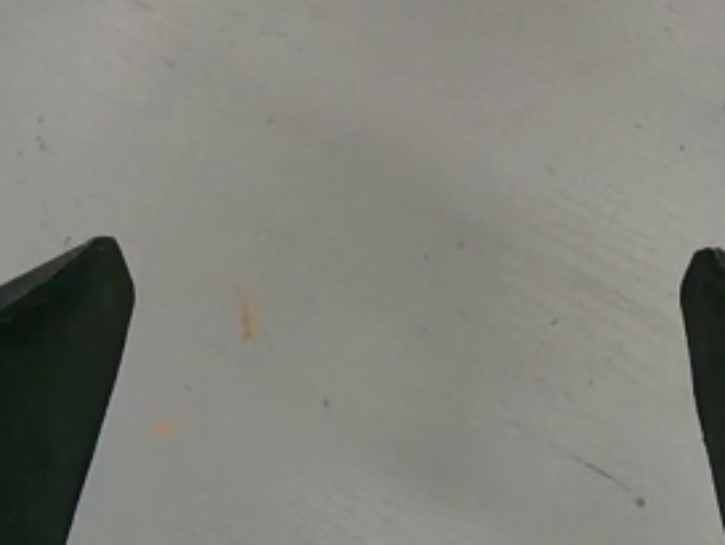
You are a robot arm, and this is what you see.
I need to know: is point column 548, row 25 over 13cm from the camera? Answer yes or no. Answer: Yes.
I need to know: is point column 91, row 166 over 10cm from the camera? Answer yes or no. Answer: Yes.
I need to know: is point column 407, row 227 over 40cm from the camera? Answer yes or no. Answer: No.
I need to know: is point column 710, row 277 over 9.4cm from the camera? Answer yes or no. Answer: Yes.
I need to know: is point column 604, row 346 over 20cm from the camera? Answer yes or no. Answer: Yes.
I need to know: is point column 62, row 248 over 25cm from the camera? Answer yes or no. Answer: Yes.
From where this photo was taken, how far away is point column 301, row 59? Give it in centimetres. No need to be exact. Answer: 32cm.
